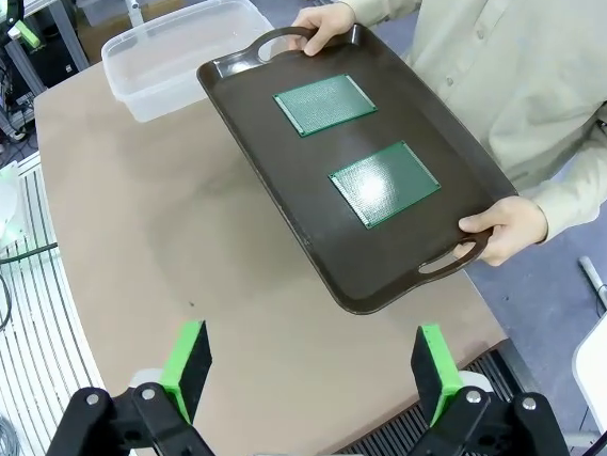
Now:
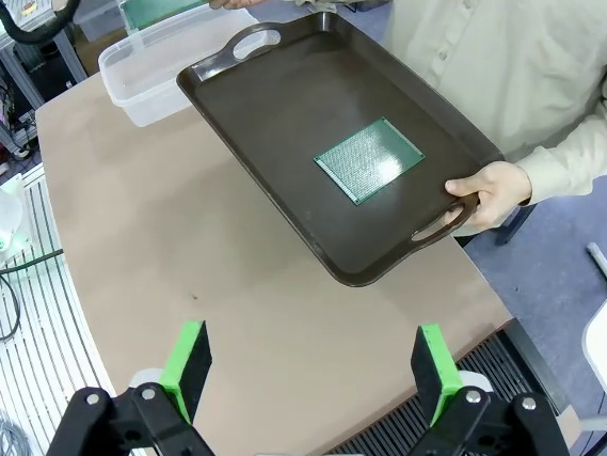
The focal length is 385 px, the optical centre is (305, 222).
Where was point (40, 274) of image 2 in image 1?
[32, 267]
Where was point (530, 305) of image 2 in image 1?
[519, 316]
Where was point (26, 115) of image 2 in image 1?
[23, 98]
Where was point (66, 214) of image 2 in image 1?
[62, 209]
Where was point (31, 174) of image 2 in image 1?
[27, 162]
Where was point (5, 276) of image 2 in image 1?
out of view
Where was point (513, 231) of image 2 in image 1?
hidden
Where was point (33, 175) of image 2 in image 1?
[29, 164]
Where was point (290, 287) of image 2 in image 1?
[288, 298]
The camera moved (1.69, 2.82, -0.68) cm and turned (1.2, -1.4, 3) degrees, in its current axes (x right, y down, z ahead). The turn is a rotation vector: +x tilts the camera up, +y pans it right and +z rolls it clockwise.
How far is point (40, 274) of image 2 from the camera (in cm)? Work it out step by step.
Same point in image 1: (32, 267)
Lens distortion: too large to triangulate
Depth: about 70.9 cm
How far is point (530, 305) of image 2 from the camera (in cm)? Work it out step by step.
Same point in image 1: (519, 316)
Lens distortion: too large to triangulate
Depth: about 142.4 cm
